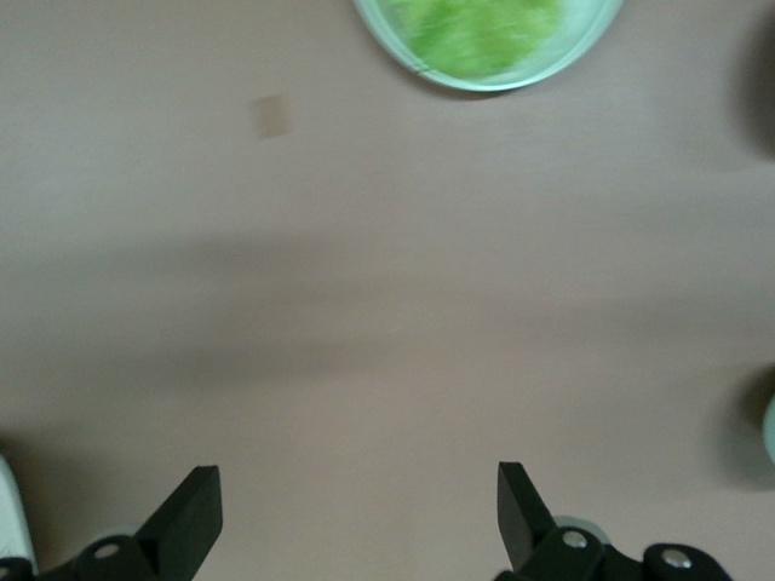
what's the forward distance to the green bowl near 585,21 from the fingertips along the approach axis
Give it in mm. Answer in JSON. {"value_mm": 200}
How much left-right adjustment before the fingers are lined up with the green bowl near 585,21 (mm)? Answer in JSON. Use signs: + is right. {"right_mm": 153}
